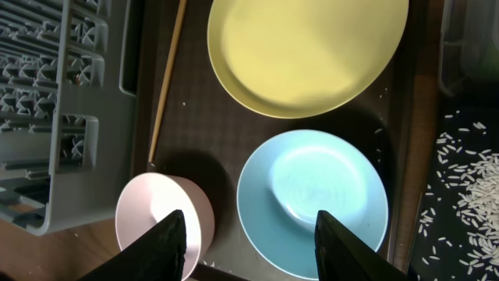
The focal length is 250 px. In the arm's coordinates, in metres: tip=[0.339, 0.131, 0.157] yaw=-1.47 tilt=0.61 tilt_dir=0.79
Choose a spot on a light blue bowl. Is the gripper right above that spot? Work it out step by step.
Light blue bowl: pixel (307, 175)
Spot straight below the gripper: (315, 181)
Gap right in the image ≈ -0.009 m
Gap up in the image ≈ 0.005 m
Image right, in the arm's axes = (cos(yaw), sin(yaw)) = (cos(-1.47), sin(-1.47)) = (0.101, -0.995)
Image up, in the arm's axes = (-sin(yaw), cos(yaw)) = (0.995, 0.101)
Move = gap right × image right + gap up × image up = -0.009 × (0.101, -0.995) + 0.005 × (0.995, 0.101) = (0.004, 0.009) m
New position = tip + move = (0.339, 0.131) + (0.004, 0.009) = (0.343, 0.140) m
Length of the move = √(0.004² + 0.009²) = 0.010 m
Lined up (within 0.02 m)? 0.010 < 0.02, so yes
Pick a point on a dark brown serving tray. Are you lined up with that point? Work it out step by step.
Dark brown serving tray: pixel (214, 132)
Spot straight below the gripper: (315, 181)
Gap right in the image ≈ -0.114 m
Gap up in the image ≈ 0.049 m
Image right, in the arm's axes = (cos(yaw), sin(yaw)) = (cos(-1.47), sin(-1.47)) = (0.101, -0.995)
Image up, in the arm's axes = (-sin(yaw), cos(yaw)) = (0.995, 0.101)
Move = gap right × image right + gap up × image up = -0.114 × (0.101, -0.995) + 0.049 × (0.995, 0.101) = (0.037, 0.118) m
New position = tip + move = (0.339, 0.131) + (0.037, 0.118) = (0.376, 0.249) m
Length of the move = √(0.037² + 0.118²) = 0.124 m
Lined up (within 0.02 m)? 0.124 ≥ 0.02, so no
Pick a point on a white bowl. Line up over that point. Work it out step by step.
White bowl: pixel (157, 193)
Spot straight below the gripper: (315, 181)
Gap right in the image ≈ -0.186 m
Gap up in the image ≈ -0.025 m
Image right, in the arm's axes = (cos(yaw), sin(yaw)) = (cos(-1.47), sin(-1.47)) = (0.101, -0.995)
Image up, in the arm's axes = (-sin(yaw), cos(yaw)) = (0.995, 0.101)
Move = gap right × image right + gap up × image up = -0.186 × (0.101, -0.995) + (-0.025) × (0.995, 0.101) = (-0.044, 0.183) m
New position = tip + move = (0.339, 0.131) + (-0.044, 0.183) = (0.295, 0.314) m
Length of the move = √((-0.044)² + 0.183²) = 0.188 m
Lined up before moving (within 0.02 m)? 0.188 ≥ 0.02, so no
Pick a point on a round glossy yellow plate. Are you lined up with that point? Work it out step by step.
Round glossy yellow plate: pixel (302, 51)
Spot straight below the gripper: (315, 181)
Gap right in the image ≈ -0.012 m
Gap up in the image ≈ 0.126 m
Image right, in the arm's axes = (cos(yaw), sin(yaw)) = (cos(-1.47), sin(-1.47)) = (0.101, -0.995)
Image up, in the arm's axes = (-sin(yaw), cos(yaw)) = (0.995, 0.101)
Move = gap right × image right + gap up × image up = -0.012 × (0.101, -0.995) + 0.126 × (0.995, 0.101) = (0.124, 0.025) m
New position = tip + move = (0.339, 0.131) + (0.124, 0.025) = (0.463, 0.156) m
Length of the move = √(0.124² + 0.025²) = 0.126 m
Lined up (within 0.02 m)? 0.126 ≥ 0.02, so no
